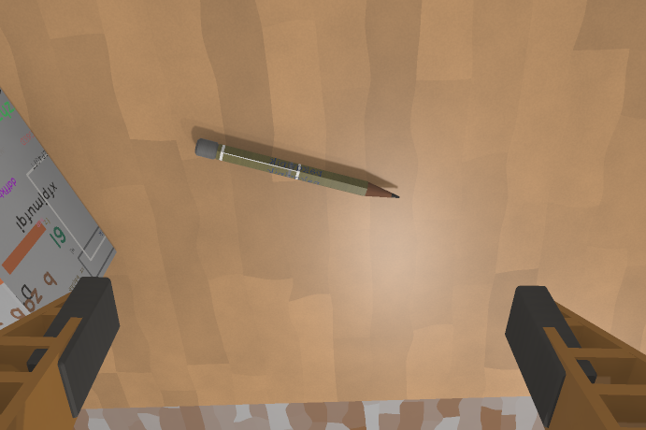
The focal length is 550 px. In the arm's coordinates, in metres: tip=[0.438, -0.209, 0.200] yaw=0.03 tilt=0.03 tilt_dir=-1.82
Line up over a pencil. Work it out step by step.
Pencil: pixel (288, 169)
Spot straight below the gripper: (319, 113)
Error right in the image ≈ -0.013 m
Error up in the image ≈ -0.024 m
Image right, in the arm's axes = (cos(yaw), sin(yaw)) = (cos(0.03), sin(0.03)) = (1.000, 0.030)
Image up, in the arm's axes = (-sin(yaw), cos(yaw)) = (-0.030, 1.000)
Move = error right × image right + error up × image up = -0.013 × (1.000, 0.030) + (-0.024) × (-0.030, 1.000) = (-0.012, -0.024) m
Goal = tip + move = (0.438, -0.209) + (-0.012, -0.024) = (0.426, -0.233) m
Distance to move = √((-0.012)² + (-0.024)²) = 0.027 m
Lined up to begin with (within 0.02 m)? 0.027 ≥ 0.02, so no
